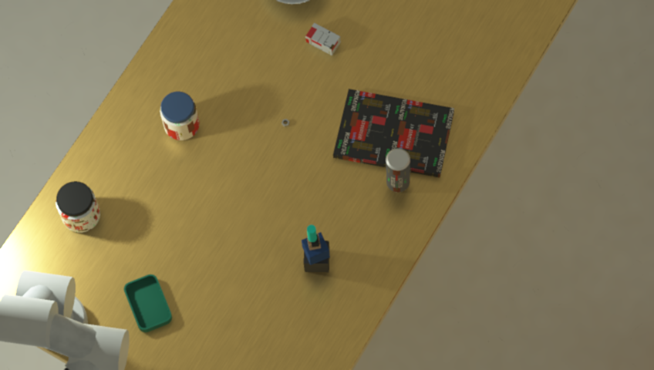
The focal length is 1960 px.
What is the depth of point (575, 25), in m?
5.511
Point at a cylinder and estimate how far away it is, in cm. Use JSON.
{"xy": [311, 233], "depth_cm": 419.2}
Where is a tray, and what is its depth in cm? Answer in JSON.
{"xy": [147, 303], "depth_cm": 434.6}
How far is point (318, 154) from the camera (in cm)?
447.3
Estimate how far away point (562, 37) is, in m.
5.497
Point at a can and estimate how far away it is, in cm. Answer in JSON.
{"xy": [398, 169], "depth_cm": 430.9}
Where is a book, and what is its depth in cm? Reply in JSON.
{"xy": [393, 129], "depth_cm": 447.1}
